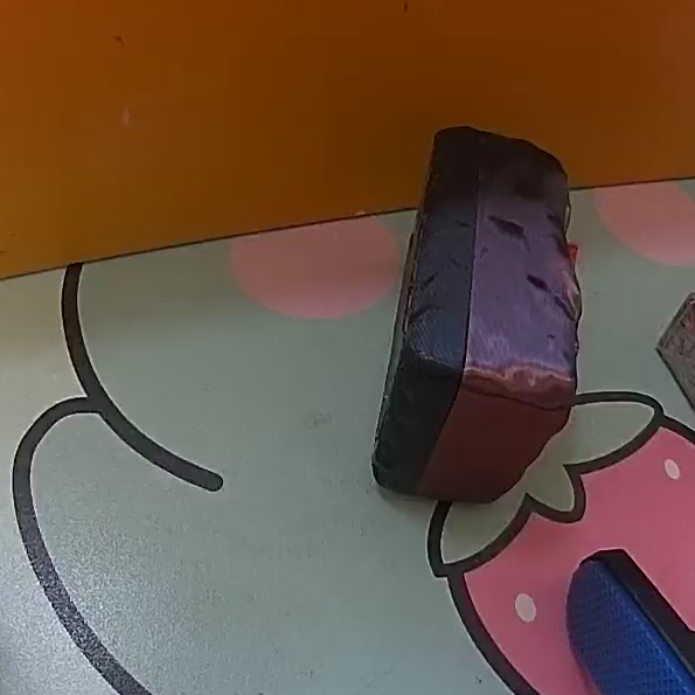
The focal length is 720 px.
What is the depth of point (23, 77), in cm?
10.8
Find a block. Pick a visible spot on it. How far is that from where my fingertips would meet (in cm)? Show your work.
Where the fingertips would meet: at (260, 540), depth ≈ 13.1 cm
Block: at (482, 318), depth ≈ 9.3 cm
Ahead = object depth − fingertip depth = 9.3 − 13.1 = -3.8 cm
Right of the fingertips ≈ 3.0 cm
Down from the fingertips ≈ -3.9 cm
Distance = √(ahead² + right² + down²) = √((-3.8)² + 3.0² + (-3.9)²) = 6.2 cm
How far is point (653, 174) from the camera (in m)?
0.165
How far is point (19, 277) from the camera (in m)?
0.148
